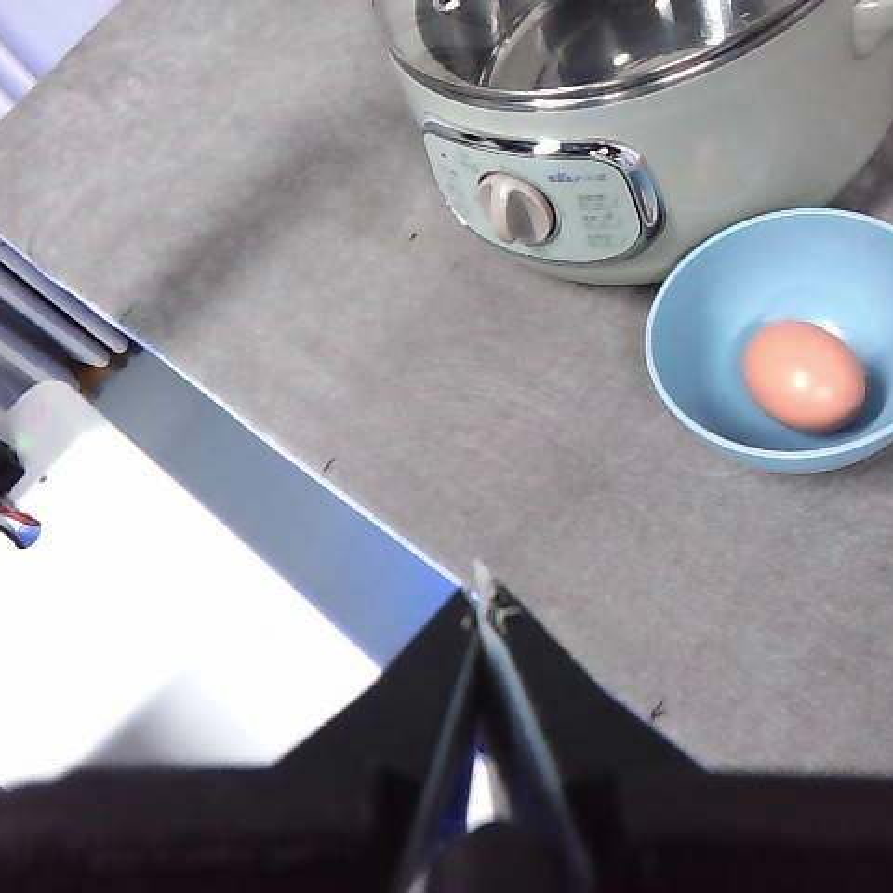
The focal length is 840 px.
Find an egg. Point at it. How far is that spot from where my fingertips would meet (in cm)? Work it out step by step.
Where the fingertips would meet: at (483, 605), depth ≈ 13.4 cm
Egg: at (806, 373), depth ≈ 35.3 cm
Forward = object depth - fingertip depth = 35.3 - 13.4 = 21.9 cm
Right of the fingertips ≈ 13.5 cm
Down from the fingertips ≈ -5.6 cm
Total distance = √(forward² + right² + down²) = √(21.9² + 13.5² + (-5.6)²) = 26.3 cm
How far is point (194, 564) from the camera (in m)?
0.463
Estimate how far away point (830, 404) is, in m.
0.349
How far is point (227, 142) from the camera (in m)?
0.624
